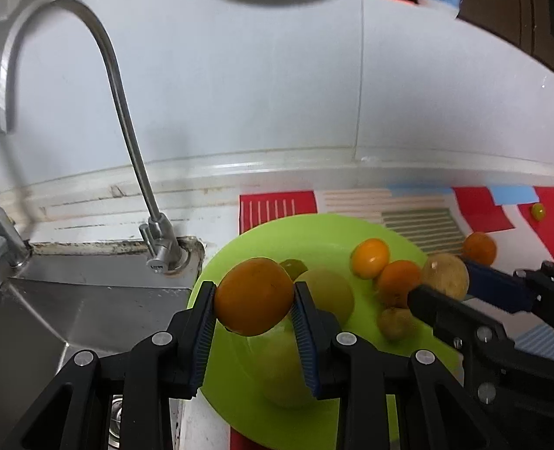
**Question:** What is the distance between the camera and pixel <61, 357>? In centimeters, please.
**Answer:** It's 18.0 centimeters away.

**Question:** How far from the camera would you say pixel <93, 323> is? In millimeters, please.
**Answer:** Looks like 215 millimeters.

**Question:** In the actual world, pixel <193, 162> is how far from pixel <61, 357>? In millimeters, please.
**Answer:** Best guess: 270 millimeters.

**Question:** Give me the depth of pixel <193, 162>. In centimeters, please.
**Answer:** It's about 30.1 centimeters away.

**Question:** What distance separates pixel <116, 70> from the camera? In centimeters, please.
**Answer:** 14.1 centimeters.

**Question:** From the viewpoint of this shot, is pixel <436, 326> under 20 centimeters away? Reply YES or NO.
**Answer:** YES

